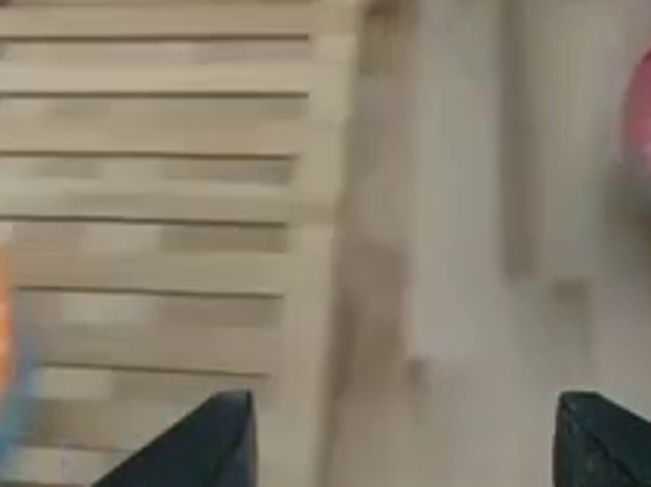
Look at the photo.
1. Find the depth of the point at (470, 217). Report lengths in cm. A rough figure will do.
~51 centimetres.
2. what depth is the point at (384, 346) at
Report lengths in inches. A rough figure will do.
~19 inches.
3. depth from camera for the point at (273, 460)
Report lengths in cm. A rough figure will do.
~29 centimetres.
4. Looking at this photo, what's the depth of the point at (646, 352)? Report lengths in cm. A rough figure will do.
~47 centimetres.
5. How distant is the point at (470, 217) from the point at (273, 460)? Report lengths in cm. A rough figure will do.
~25 centimetres.
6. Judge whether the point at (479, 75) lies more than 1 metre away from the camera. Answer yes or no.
No.
